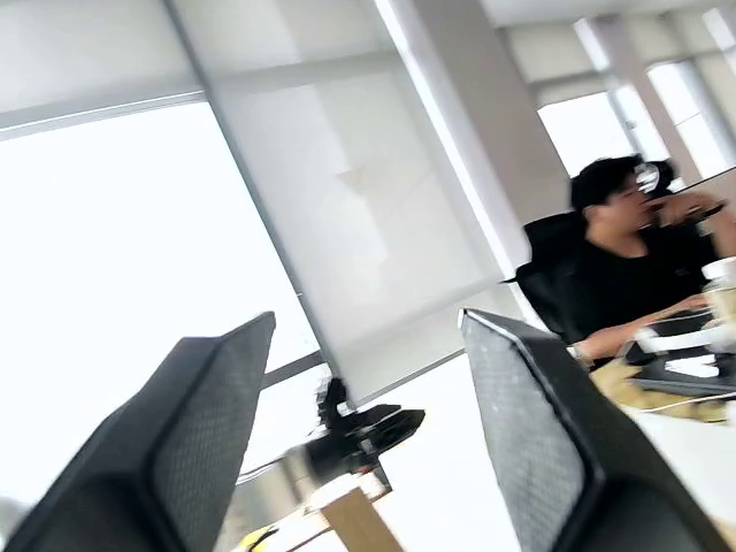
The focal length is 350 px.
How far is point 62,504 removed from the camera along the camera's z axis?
0.046 meters

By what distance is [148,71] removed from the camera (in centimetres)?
154.1

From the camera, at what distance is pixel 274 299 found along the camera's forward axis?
1.639m

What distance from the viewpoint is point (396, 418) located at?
0.364 m

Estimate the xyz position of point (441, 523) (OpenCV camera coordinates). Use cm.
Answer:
(10.9, 33.6, 51.7)

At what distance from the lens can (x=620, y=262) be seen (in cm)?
113.1

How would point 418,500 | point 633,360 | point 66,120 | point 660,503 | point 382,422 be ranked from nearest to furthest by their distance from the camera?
1. point 660,503
2. point 382,422
3. point 418,500
4. point 633,360
5. point 66,120

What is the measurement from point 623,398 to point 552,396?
0.774 metres

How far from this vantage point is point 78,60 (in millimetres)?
1450

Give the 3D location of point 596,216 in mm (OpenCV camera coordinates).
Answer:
(740, -258, 1132)

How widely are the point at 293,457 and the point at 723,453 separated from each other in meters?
0.530

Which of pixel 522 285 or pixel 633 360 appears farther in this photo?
pixel 522 285

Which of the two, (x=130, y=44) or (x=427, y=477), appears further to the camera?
(x=130, y=44)

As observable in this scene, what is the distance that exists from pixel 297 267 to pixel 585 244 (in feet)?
3.846

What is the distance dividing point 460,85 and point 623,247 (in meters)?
1.209

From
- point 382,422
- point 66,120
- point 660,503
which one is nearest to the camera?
point 660,503

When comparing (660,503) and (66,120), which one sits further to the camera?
(66,120)

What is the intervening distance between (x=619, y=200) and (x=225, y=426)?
52.42 inches

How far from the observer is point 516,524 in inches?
2.80

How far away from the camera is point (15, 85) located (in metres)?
1.366

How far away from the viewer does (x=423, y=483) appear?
63.8 cm

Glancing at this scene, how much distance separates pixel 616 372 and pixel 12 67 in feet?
7.725

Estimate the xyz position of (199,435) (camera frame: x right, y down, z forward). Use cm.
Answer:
(-3.2, 2.6, 6.6)
